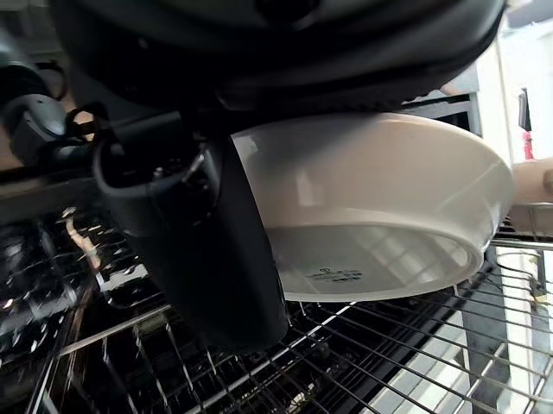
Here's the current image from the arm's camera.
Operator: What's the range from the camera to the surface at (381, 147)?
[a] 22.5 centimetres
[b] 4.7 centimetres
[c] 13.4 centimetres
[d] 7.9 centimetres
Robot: [d]
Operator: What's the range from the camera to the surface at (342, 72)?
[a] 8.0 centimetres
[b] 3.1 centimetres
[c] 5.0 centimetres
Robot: [c]
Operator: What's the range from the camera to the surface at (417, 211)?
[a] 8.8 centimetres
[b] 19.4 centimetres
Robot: [a]
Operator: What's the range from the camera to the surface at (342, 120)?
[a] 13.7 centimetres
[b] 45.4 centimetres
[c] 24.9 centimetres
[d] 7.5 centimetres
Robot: [d]
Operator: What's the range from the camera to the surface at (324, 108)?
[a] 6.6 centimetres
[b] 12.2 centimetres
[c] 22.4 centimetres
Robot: [a]
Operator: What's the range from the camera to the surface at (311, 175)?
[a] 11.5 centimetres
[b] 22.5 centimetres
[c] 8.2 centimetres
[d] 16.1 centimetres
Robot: [c]
